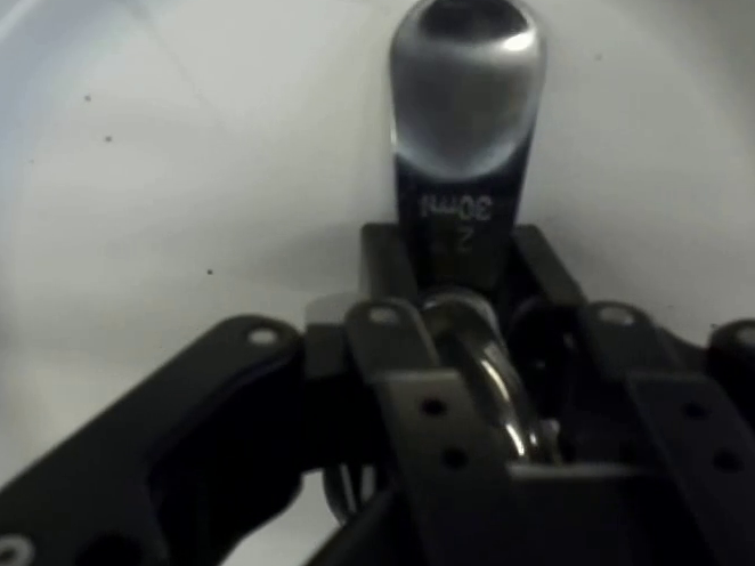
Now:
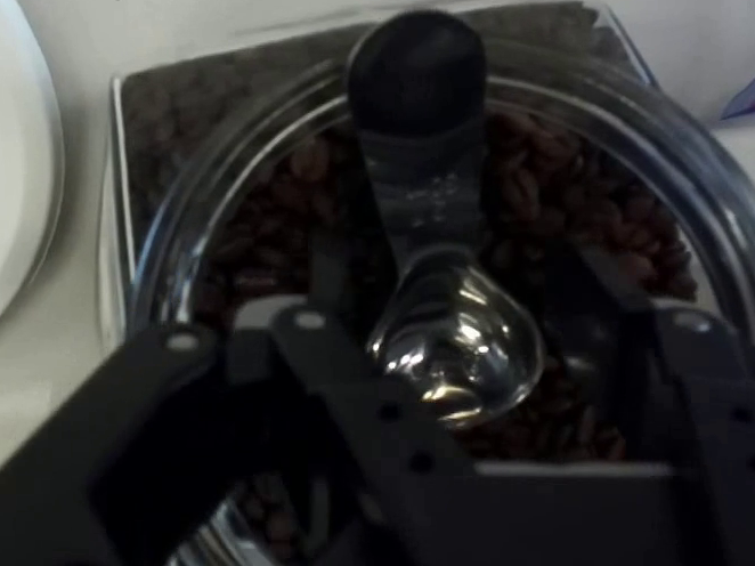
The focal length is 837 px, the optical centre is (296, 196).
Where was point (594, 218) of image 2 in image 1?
moved
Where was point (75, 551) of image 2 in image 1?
on the gripper
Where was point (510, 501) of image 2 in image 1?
on the gripper
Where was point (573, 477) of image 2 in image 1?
on the gripper
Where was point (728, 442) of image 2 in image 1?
on the gripper
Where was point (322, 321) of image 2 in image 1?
on the gripper
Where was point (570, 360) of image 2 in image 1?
on the gripper
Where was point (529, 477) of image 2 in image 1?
on the gripper
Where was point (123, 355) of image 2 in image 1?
on the gripper
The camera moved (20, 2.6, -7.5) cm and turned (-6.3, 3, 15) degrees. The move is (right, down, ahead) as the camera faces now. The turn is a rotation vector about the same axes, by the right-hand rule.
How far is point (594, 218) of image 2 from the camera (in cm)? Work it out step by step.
Same point in image 1: it moved, so can't triangulate
Depth ≈ 18.1 cm
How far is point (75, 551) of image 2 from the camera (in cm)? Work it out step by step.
Same point in image 1: it moves with the camera, so can't triangulate
Depth ≈ 8.3 cm
